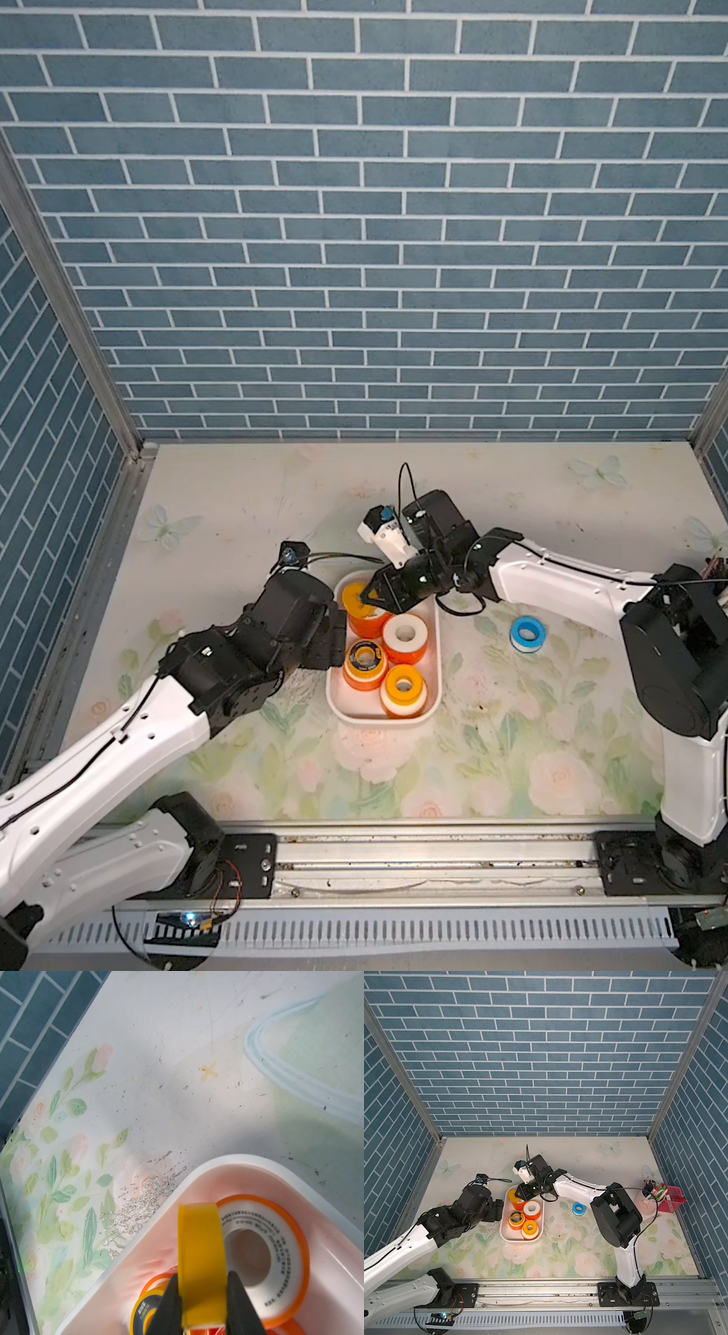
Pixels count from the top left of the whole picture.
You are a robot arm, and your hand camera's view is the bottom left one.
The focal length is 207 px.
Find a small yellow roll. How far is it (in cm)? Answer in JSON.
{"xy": [199, 1242], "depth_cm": 8.2}
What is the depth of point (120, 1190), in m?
0.256
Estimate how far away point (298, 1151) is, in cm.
17.5
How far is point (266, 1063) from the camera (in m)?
0.203
